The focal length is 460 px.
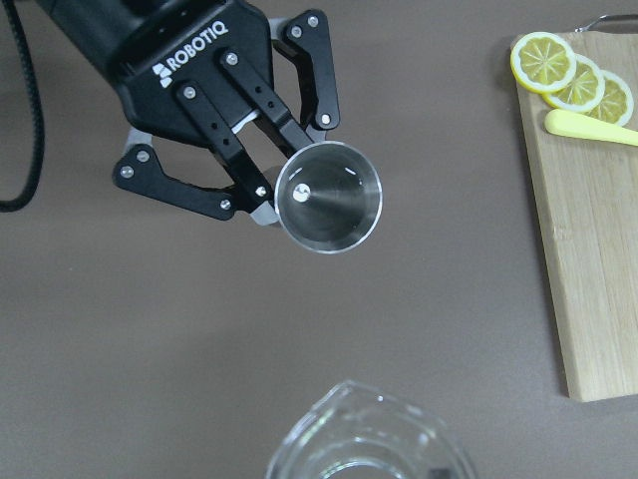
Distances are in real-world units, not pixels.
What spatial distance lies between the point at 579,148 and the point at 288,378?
32.6 cm

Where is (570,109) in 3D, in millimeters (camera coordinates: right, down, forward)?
(221, -114, 407)

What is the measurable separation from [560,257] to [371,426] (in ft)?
0.712

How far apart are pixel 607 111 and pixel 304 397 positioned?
1.209 feet

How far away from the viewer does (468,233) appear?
411mm

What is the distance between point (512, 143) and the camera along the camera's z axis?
426mm

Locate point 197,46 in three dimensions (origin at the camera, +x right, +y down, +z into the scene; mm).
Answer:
(-58, -90, 217)

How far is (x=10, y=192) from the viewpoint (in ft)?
1.242

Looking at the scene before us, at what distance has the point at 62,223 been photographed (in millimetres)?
379

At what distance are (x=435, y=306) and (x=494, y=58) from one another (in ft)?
0.789

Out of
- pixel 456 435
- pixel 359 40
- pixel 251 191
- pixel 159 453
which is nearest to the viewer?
pixel 251 191

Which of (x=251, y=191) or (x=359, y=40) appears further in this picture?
(x=359, y=40)

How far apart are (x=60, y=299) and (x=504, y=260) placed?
37.8 cm

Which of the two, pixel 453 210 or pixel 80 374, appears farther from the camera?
pixel 453 210

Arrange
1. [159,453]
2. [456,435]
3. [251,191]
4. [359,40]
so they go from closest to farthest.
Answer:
1. [251,191]
2. [159,453]
3. [456,435]
4. [359,40]

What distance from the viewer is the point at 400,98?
0.421 m

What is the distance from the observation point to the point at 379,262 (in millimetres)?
401

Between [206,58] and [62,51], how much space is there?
256 millimetres

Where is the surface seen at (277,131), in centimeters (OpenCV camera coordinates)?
(-2.2, -5.4, 23.3)

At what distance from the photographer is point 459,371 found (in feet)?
1.299

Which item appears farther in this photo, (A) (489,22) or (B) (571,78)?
(A) (489,22)

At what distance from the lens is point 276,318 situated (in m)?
0.387

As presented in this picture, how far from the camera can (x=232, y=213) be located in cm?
23.4
